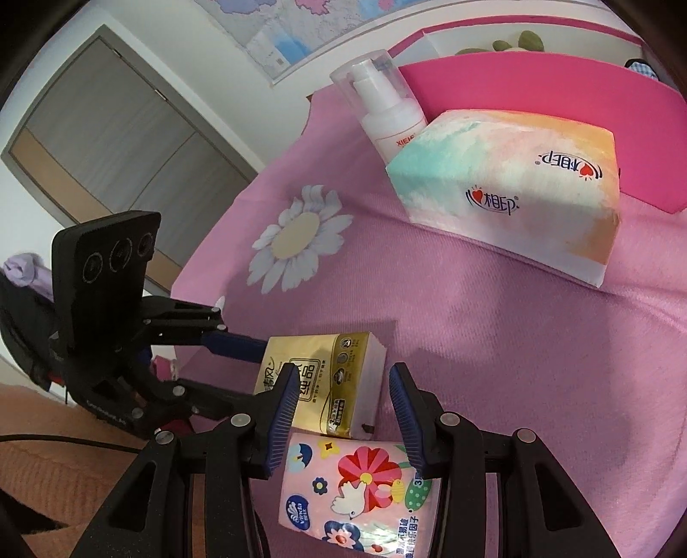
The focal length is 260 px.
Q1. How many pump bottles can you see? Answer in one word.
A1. One

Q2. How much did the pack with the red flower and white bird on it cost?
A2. I can't tell its price from the photo.

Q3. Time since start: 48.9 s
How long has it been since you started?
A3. 48.9 seconds

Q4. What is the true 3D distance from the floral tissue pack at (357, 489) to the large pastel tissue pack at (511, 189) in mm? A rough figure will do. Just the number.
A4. 139

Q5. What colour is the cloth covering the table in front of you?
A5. The cloth is pink.

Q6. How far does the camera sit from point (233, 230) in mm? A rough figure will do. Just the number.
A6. 381

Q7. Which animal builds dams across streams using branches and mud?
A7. The beaver

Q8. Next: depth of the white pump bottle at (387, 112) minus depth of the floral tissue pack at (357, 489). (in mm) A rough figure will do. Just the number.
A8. 49

